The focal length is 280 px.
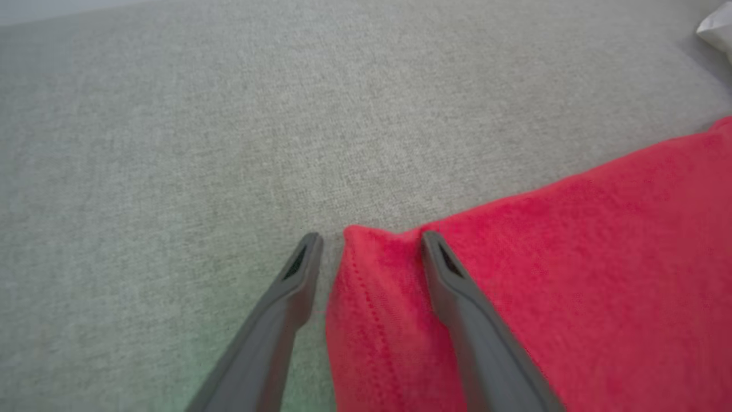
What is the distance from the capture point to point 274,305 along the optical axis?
0.233 ft

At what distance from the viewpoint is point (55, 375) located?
0.083 m

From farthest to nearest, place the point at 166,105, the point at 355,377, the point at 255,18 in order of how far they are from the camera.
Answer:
1. the point at 255,18
2. the point at 166,105
3. the point at 355,377

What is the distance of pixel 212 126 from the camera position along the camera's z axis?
121mm

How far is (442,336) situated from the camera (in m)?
0.085

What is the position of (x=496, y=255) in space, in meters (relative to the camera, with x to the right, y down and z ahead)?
(0.047, 0.020, 0.099)

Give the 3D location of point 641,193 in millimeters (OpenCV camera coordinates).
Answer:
(115, -2, 112)

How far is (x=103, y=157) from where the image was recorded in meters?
0.116

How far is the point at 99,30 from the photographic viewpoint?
0.153 meters

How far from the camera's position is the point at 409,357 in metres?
0.082

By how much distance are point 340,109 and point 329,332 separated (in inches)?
3.61

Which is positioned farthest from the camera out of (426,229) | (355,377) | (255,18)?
(255,18)

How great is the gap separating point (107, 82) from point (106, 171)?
5.6 cm

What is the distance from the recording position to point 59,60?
0.467 feet

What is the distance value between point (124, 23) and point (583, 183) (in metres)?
0.250

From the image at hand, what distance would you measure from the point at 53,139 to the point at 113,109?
2.8cm

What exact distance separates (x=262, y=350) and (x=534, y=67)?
0.175m

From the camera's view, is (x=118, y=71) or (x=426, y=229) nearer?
(x=426, y=229)

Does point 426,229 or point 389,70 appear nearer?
point 426,229

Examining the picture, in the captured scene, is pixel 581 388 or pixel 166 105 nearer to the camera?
pixel 581 388

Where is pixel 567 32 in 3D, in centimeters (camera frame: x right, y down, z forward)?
(12.3, -10.0, 16.4)

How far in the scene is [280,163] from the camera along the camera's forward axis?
11.2cm

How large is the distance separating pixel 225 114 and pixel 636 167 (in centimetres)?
18.1
